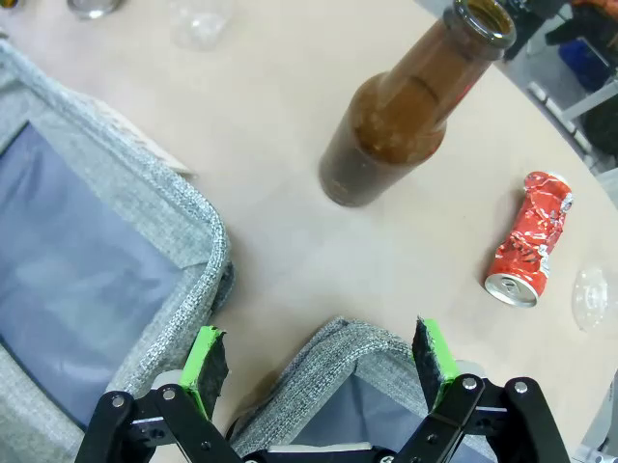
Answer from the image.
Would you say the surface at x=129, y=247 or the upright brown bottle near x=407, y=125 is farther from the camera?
I'd go with the surface at x=129, y=247.

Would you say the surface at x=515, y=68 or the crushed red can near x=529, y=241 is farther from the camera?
I'd go with the surface at x=515, y=68.

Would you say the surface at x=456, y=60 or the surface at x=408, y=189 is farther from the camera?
I'd go with the surface at x=408, y=189.

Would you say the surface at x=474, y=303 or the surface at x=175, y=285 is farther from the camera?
I'd go with the surface at x=474, y=303.

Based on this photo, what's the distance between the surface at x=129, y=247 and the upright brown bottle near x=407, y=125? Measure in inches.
Best guess: 8.3 inches.

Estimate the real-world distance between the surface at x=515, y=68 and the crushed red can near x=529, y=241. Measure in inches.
Around 64.8 inches, point to point.

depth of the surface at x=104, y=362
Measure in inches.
9.0 inches from the camera.

